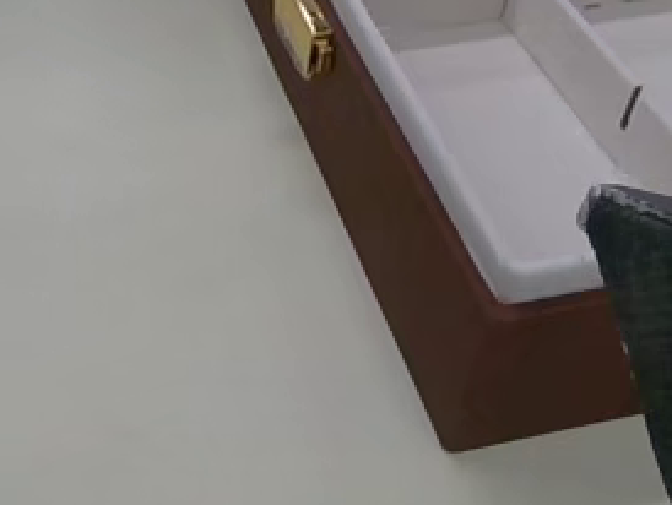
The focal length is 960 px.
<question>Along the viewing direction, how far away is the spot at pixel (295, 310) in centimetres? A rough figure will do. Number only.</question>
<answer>25</answer>
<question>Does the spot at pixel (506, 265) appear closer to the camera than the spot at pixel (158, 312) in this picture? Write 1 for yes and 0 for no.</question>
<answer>1</answer>
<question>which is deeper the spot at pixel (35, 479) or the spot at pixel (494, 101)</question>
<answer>spot at pixel (494, 101)</answer>
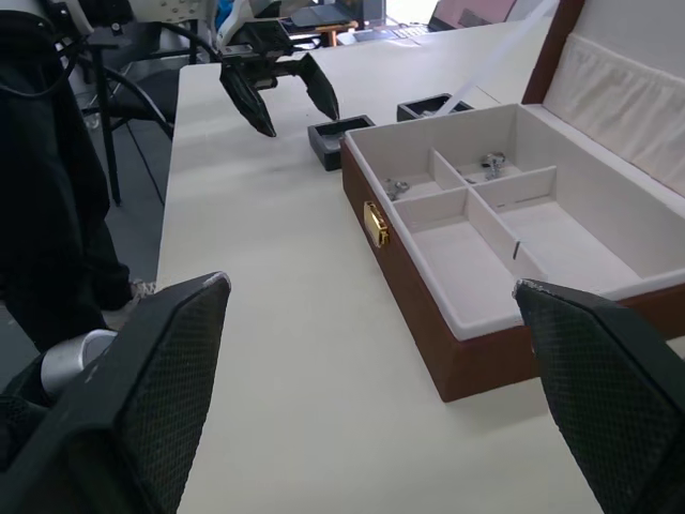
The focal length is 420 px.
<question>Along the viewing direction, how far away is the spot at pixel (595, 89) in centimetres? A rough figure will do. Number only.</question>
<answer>32</answer>
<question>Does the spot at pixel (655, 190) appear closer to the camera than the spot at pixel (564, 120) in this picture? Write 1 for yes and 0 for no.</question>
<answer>1</answer>
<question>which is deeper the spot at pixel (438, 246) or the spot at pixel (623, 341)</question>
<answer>spot at pixel (438, 246)</answer>
